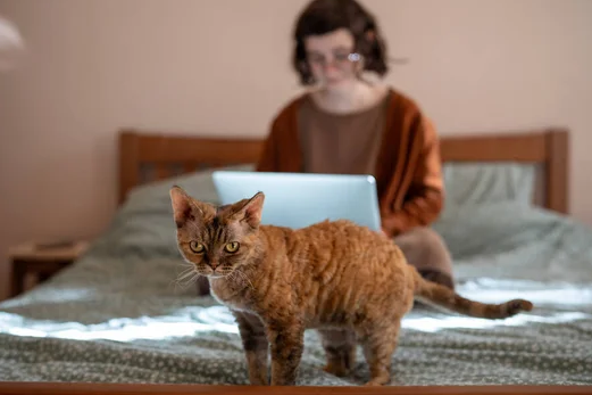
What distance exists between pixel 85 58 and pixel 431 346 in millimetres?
2284

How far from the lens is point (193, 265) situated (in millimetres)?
919

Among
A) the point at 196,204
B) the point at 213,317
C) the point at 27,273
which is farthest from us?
the point at 27,273

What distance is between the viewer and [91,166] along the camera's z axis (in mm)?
2987

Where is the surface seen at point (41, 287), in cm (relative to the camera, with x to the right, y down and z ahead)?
(-81, 28, 195)

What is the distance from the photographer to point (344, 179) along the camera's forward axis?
1.19 metres

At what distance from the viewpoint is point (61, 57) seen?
9.66ft

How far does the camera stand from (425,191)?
177 centimetres

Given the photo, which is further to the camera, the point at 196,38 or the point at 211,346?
the point at 196,38

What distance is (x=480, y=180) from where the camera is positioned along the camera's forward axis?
2.73 m

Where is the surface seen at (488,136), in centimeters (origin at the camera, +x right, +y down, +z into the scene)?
(94, -30, 300)

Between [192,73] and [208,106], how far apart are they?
176 mm

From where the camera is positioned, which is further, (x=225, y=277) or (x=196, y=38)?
(x=196, y=38)

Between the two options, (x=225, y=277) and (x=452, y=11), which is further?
(x=452, y=11)

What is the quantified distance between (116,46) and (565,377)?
251 centimetres

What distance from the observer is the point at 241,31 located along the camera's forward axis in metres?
2.98

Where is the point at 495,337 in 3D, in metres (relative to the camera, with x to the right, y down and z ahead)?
(0.46, 0.32, 1.41)

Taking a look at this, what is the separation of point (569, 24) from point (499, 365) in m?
2.32

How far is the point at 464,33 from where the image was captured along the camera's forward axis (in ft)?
9.85

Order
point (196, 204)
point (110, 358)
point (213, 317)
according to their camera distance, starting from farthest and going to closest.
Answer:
1. point (213, 317)
2. point (110, 358)
3. point (196, 204)

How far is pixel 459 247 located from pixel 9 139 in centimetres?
213

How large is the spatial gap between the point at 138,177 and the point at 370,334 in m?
2.06

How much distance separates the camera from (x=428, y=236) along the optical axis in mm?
1678
